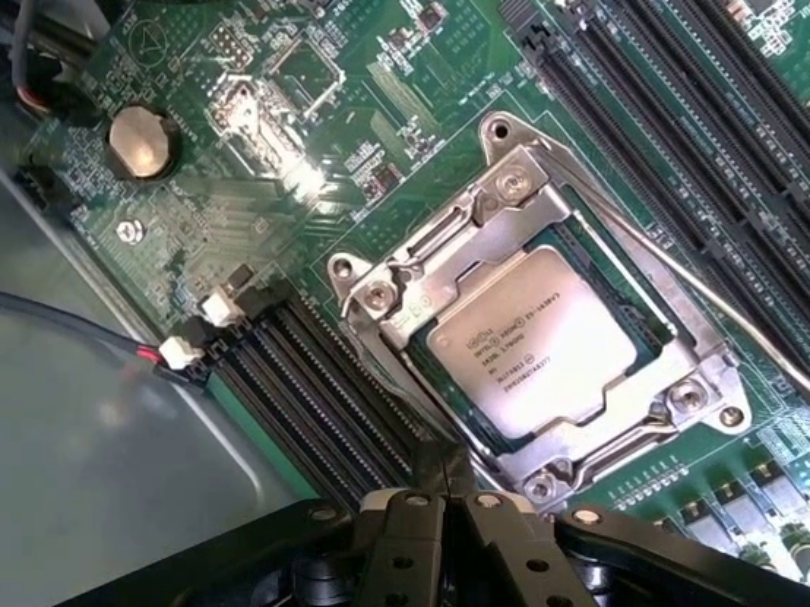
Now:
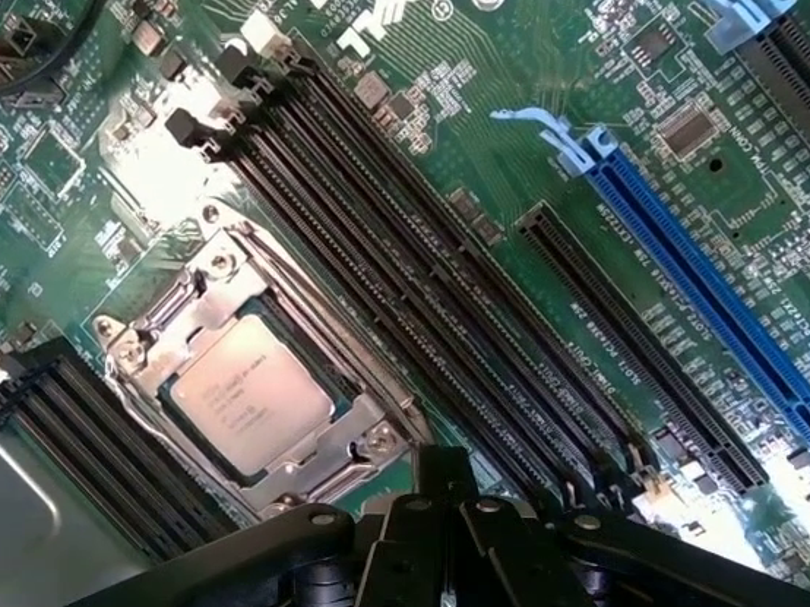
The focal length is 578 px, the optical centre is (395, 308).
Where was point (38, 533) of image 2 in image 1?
[246, 505]
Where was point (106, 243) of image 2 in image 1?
[357, 169]
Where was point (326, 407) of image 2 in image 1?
[625, 356]
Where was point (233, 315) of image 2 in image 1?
[521, 246]
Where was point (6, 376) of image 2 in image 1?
[235, 319]
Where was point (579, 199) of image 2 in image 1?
out of view
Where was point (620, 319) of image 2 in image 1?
out of view
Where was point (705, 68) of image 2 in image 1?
out of view
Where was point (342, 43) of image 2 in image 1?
out of view
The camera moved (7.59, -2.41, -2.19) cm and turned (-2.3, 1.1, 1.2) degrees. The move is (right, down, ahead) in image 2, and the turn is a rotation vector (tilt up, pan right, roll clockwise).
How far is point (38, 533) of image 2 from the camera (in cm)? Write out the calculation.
Match in image 1: (246, 505)
Lens distortion: small
With the camera's turn undone = (246, 505) rotated by (2.3, -1.1, -1.2) degrees = (240, 484)
Parallax in x = 240 - 38 = 202 px
Pixels from centre = 240 - 395 = -155 px
Depth = (focal length · move right - pixels from centre · move ahead) / parallax = (578 · 7.59 - (-155) · (-2.19)) / 202 = (4387.02 - 339.45) / 202 = 4047.57 / 202 = 20.0 cm
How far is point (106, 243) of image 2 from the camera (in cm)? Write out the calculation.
Match in image 1: (357, 169)
Lens distortion: small
With the camera's turn undone = (357, 169) rotated by (2.3, -1.1, -1.2) degrees = (342, 145)
Parallax in x = 342 - 106 = 236 px
Pixels from centre = 342 - 395 = -53 px
Depth = (focal length · move right - pixels from centre · move ahead) / parallax = (578 · 7.59 - (-53) · (-2.19)) / 236 = (4387.02 - 116.07) / 236 = 4270.95 / 236 = 18.1 cm
